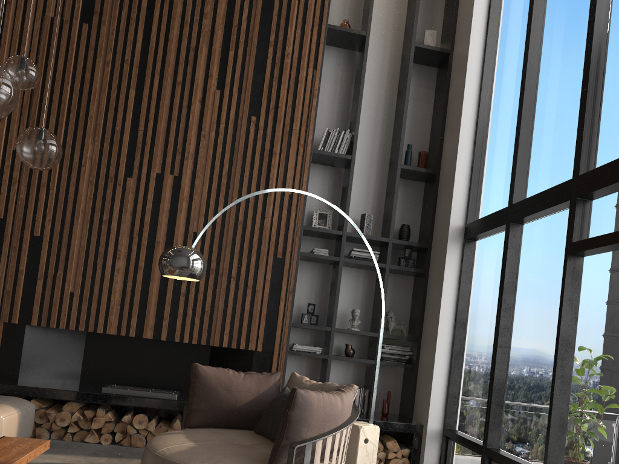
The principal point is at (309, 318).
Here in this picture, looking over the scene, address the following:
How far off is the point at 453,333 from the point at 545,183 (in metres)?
1.70

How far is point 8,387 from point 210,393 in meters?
2.04

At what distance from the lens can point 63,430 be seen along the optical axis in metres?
4.85

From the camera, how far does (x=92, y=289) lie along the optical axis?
5044 millimetres

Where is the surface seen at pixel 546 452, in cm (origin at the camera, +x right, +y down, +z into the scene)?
(161, 91, 360)

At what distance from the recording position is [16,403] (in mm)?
4355

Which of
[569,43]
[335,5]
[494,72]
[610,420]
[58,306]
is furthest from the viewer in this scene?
[610,420]

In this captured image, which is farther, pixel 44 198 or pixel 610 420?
pixel 610 420

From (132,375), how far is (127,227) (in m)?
1.53

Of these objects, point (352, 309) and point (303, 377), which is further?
point (352, 309)

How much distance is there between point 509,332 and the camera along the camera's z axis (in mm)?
4442

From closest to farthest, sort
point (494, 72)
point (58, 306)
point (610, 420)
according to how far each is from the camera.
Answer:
point (58, 306) → point (494, 72) → point (610, 420)

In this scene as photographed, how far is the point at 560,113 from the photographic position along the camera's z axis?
4.13 m

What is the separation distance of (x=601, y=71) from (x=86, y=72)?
4430 mm

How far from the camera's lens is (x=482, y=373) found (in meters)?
4.83

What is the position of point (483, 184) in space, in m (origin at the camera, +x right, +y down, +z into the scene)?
(1.74, -1.33, 5.29)

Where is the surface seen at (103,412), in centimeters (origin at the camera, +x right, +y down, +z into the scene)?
(-189, 87, 487)

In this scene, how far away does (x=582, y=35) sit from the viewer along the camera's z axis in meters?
3.96

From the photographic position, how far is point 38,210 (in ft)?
16.3

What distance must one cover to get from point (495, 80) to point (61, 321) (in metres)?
4.85

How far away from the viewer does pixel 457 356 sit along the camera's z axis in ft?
17.3

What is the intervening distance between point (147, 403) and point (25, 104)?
3.02m
